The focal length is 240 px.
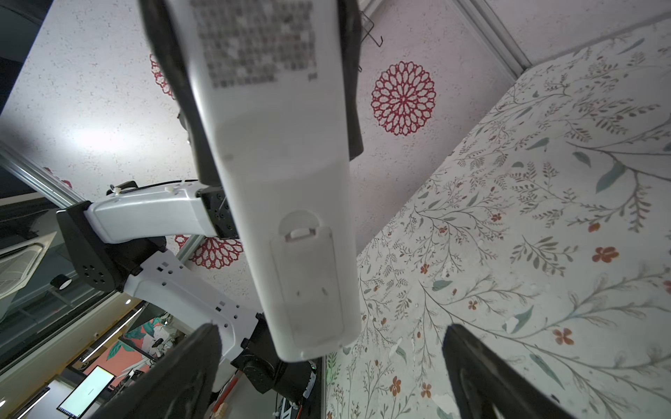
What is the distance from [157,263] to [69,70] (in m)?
0.558

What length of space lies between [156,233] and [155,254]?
8.8 cm

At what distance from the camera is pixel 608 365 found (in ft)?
0.544

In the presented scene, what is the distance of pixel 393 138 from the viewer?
25.26 inches

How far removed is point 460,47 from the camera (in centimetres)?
59.8

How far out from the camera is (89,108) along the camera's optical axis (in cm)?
58.9

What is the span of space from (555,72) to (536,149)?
0.674ft

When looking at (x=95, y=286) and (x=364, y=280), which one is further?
(x=364, y=280)

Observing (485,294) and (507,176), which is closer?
(485,294)

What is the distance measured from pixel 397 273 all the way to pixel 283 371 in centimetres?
25.1

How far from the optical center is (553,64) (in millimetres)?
463

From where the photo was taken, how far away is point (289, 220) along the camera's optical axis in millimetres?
87

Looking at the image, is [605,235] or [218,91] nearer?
[218,91]

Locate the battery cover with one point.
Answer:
[308,279]

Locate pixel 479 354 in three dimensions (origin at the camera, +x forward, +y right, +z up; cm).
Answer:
(7.5, 4.7, -4.5)

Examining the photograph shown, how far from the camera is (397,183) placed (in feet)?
2.190

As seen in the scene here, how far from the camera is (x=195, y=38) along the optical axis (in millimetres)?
62

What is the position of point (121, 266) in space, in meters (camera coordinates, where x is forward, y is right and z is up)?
(0.360, -0.325, -0.090)
